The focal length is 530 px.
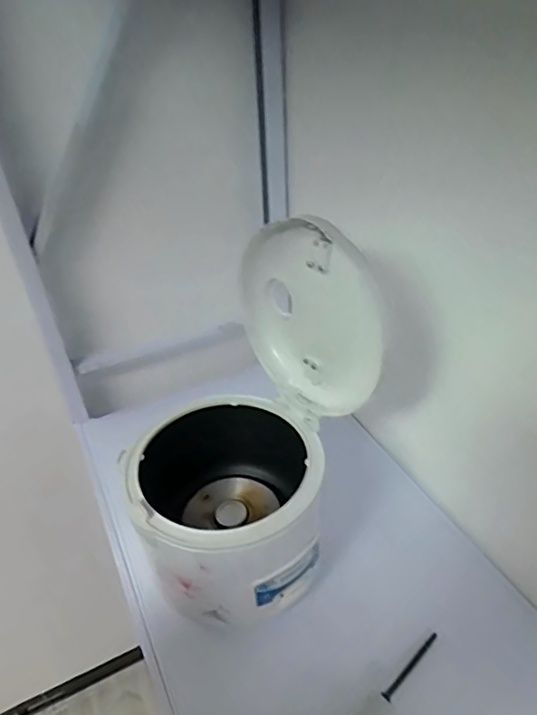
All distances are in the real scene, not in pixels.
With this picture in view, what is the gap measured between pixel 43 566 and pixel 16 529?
0.149m

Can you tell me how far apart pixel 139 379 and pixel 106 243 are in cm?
26.6

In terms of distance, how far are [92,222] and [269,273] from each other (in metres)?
0.304

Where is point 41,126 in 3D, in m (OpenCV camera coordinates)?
(-0.246, -0.251, 0.576)

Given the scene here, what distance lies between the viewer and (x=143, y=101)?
64.4 centimetres

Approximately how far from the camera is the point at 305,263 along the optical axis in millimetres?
531

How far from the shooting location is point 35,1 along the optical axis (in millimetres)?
387

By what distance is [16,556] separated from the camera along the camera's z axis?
1043 mm

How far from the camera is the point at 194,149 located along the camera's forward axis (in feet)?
2.400

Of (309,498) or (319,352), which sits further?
(319,352)

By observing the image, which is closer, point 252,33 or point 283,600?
point 283,600

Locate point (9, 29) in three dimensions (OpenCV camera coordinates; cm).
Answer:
(-18.1, -23.0, 37.2)

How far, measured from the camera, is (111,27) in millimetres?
574

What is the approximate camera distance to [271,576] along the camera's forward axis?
20.71 inches

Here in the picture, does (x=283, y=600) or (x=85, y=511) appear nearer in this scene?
(x=283, y=600)

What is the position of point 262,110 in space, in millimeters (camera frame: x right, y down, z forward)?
(-9, -336, 724)

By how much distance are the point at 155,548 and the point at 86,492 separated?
0.553m

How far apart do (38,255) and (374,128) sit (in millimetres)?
505

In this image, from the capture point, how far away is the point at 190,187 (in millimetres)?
777

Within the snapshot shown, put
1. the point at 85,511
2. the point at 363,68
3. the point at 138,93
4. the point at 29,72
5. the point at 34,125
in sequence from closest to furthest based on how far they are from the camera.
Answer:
1. the point at 29,72
2. the point at 34,125
3. the point at 138,93
4. the point at 363,68
5. the point at 85,511

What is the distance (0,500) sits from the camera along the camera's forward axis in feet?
2.991

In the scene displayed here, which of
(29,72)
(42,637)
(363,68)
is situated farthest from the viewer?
(42,637)

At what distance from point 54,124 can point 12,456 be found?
0.519 meters
